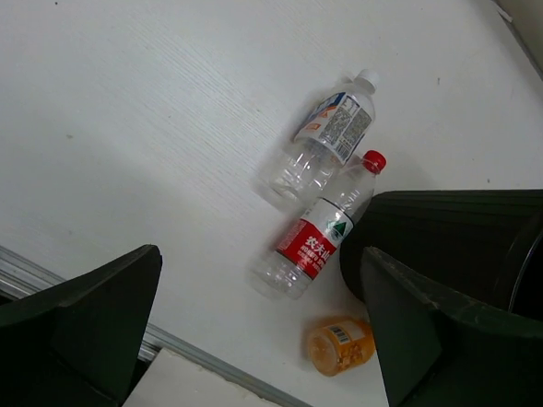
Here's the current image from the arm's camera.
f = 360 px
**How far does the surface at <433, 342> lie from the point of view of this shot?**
Approximately 81 mm.

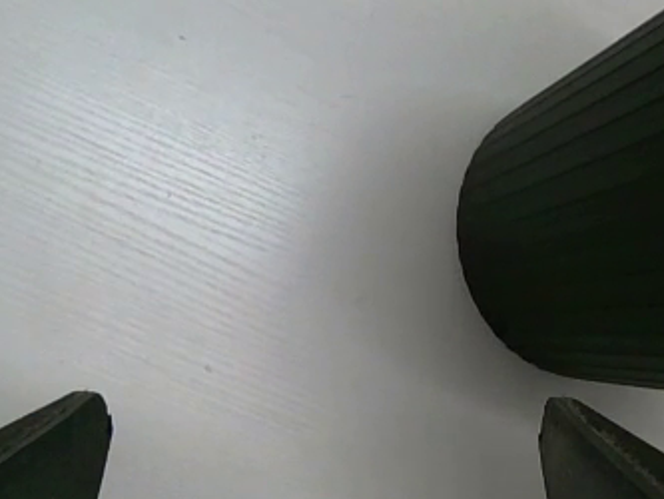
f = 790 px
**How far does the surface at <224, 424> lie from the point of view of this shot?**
Approximately 411 mm.

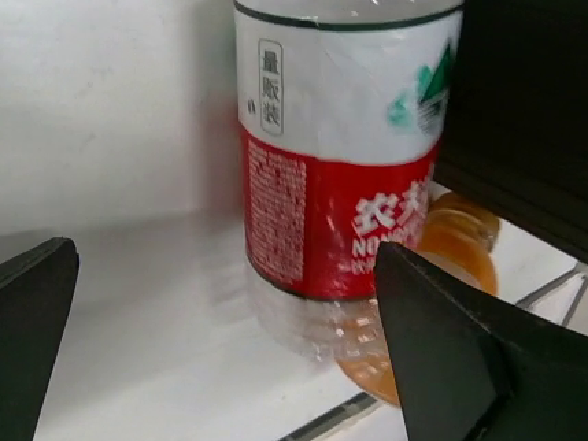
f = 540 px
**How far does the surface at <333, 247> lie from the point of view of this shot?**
Approximately 165 mm.

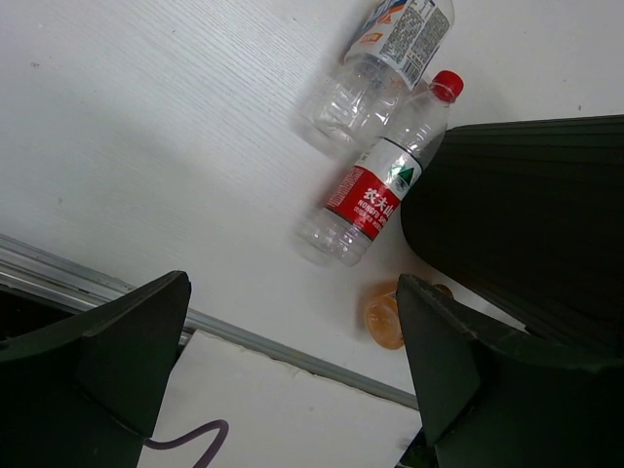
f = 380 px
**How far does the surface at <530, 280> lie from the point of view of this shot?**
Approximately 297 mm.

